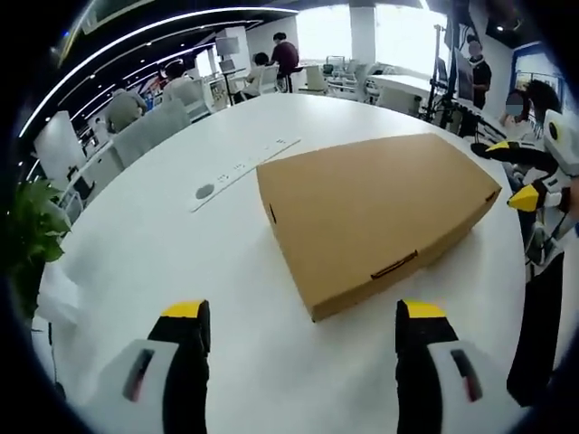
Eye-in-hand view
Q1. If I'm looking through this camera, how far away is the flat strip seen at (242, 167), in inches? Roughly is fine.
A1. Roughly 15 in from the viewpoint.

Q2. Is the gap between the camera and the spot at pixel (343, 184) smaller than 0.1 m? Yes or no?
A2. No.

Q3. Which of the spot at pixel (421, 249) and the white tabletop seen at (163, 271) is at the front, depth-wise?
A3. the spot at pixel (421, 249)

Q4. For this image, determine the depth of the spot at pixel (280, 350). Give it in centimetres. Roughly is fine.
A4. Close to 16 cm.

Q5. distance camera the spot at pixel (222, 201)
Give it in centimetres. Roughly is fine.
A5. 32 cm from the camera.

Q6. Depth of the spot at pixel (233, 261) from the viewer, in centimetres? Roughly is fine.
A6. Maybe 24 cm.

